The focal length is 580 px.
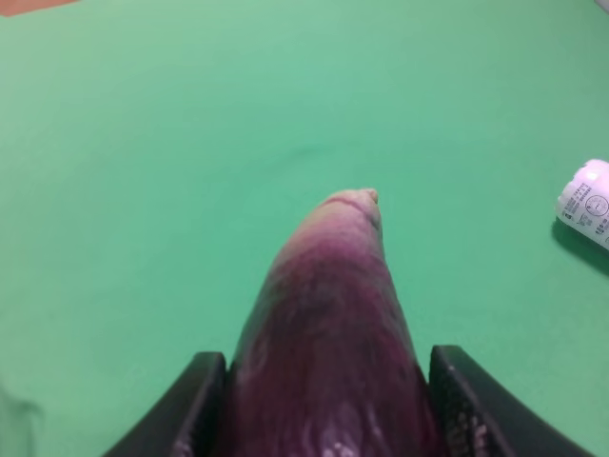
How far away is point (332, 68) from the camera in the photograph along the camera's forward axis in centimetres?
49.5

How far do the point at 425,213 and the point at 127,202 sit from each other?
213 mm

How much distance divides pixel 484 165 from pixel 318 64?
16.6 centimetres

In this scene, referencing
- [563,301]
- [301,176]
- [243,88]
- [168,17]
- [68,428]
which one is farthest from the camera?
[168,17]

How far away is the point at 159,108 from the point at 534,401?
344mm

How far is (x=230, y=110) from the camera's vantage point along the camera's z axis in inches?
18.38

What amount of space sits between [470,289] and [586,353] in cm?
7.7

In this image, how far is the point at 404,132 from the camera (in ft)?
1.50

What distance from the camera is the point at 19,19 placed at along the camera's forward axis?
0.53m

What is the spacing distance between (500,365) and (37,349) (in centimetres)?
28.1

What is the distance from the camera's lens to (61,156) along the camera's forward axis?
441mm

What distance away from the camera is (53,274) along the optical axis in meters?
0.39

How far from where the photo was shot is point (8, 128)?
0.46m

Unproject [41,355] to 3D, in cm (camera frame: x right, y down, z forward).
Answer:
(-16.1, 7.6, 35.6)

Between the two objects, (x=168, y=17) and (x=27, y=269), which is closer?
(x=27, y=269)

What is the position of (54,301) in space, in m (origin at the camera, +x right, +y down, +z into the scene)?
(-0.162, 0.046, 0.375)

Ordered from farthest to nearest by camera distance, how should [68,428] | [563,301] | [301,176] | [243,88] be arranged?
1. [243,88]
2. [301,176]
3. [563,301]
4. [68,428]

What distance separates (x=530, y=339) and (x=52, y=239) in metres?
0.32

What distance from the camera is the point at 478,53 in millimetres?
507

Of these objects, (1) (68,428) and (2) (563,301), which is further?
(2) (563,301)

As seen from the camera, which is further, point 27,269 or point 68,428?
point 27,269

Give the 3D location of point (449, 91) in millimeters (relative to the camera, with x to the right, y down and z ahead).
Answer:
(118, -114, 481)

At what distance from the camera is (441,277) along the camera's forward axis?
1.265 feet
